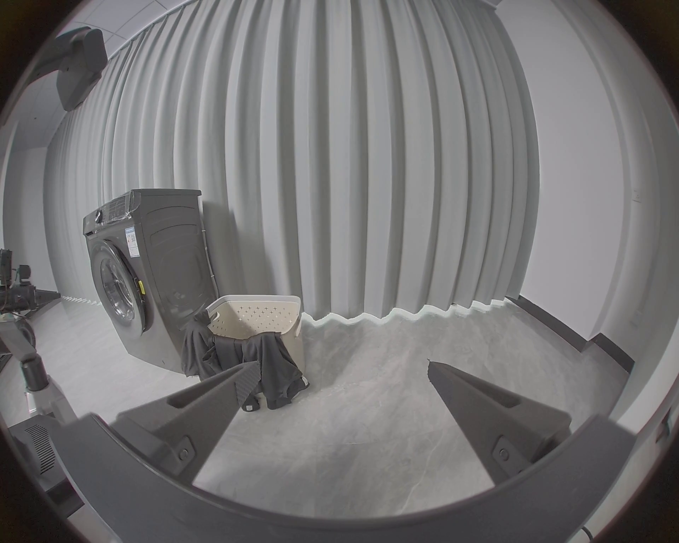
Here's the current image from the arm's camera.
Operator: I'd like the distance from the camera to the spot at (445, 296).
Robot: about 113.5 cm
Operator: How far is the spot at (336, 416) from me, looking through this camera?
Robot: about 56.2 cm
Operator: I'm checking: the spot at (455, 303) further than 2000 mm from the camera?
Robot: no
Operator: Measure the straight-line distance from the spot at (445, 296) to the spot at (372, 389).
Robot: about 80.5 cm
